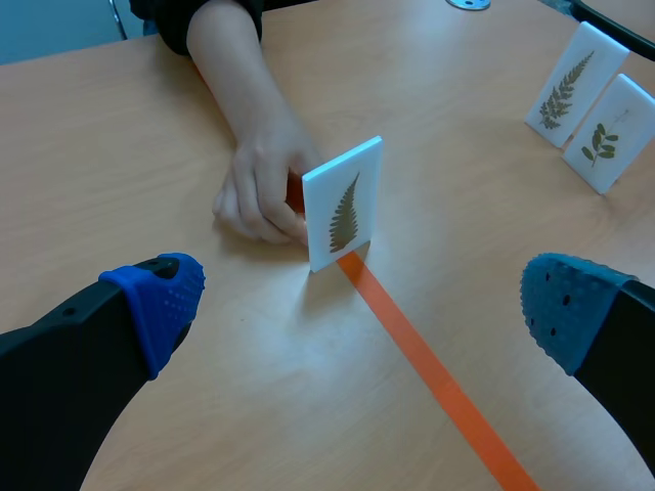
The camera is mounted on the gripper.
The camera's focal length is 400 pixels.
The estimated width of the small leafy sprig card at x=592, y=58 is 2 inches.
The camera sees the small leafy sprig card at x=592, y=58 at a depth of 15 inches.
